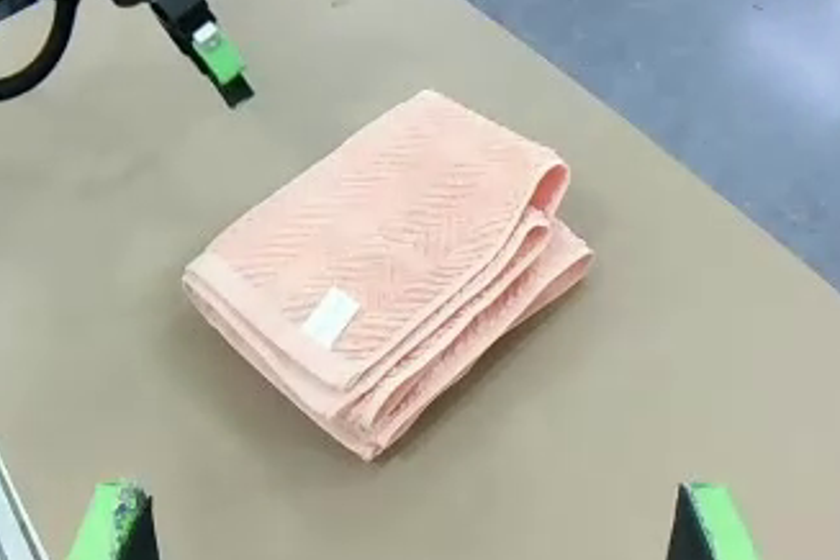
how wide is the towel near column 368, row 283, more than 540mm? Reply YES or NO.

NO.

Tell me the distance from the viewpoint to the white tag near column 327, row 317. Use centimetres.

Approx. 62.1cm.

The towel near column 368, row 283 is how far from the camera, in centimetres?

Approx. 63.6cm.

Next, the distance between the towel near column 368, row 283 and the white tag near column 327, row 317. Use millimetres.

Approx. 38mm.

